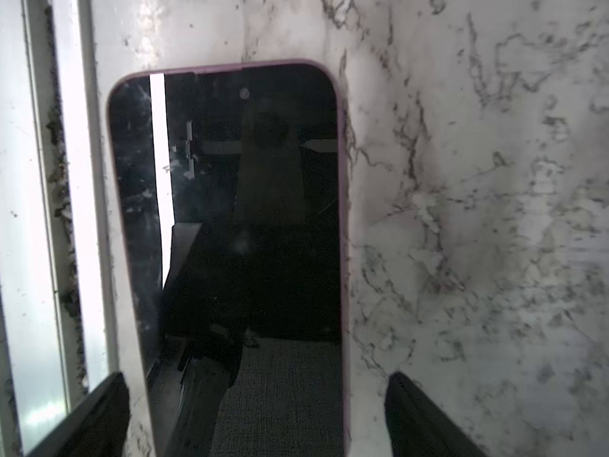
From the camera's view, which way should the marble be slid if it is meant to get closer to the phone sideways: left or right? left
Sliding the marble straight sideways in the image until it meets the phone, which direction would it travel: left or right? left
